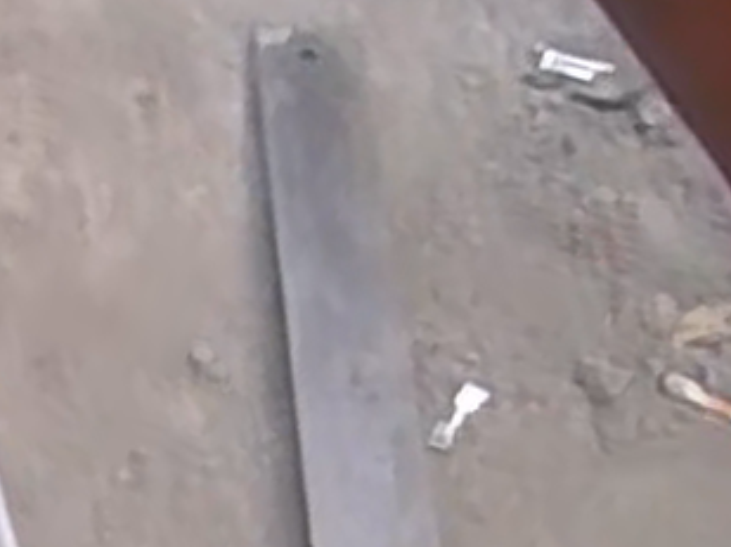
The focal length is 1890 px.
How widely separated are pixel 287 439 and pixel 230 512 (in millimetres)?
32

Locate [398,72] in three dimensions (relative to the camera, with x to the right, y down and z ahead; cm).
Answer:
(1.2, -7.6, 71.2)

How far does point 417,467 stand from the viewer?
24.16 inches

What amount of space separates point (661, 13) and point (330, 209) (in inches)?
16.34

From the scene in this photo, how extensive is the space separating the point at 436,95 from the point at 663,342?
0.128 meters

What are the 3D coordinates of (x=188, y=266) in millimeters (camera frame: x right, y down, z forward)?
(-61, -2, 650)

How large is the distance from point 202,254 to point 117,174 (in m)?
0.045

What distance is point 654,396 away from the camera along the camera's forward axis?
65.8 centimetres

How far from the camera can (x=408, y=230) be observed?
670 mm

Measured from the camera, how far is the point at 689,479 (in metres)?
0.641

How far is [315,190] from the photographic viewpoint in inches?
26.23

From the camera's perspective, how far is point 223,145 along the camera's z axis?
68.0 centimetres

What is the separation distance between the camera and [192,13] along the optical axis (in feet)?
2.323

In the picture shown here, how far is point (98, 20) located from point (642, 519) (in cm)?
27.1

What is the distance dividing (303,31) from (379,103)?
0.132ft

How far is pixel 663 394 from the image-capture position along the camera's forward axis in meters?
0.659

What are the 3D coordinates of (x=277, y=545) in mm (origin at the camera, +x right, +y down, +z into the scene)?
(-28, 86, 596)

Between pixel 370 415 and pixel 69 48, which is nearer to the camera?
pixel 370 415

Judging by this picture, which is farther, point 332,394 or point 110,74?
point 110,74

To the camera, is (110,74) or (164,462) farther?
(110,74)

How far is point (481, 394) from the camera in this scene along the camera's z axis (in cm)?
64.8
